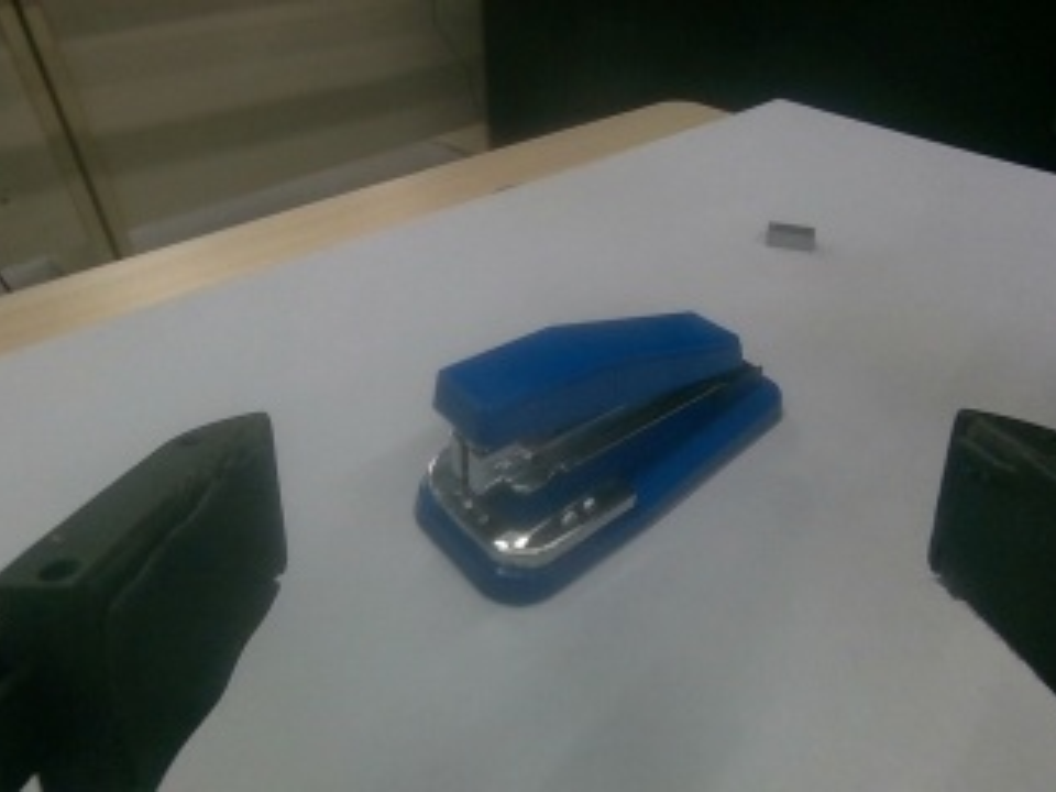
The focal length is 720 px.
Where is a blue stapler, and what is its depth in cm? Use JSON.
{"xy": [602, 410], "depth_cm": 20.7}
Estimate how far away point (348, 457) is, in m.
0.247
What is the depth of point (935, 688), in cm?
18.3
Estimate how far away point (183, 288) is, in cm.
37.7
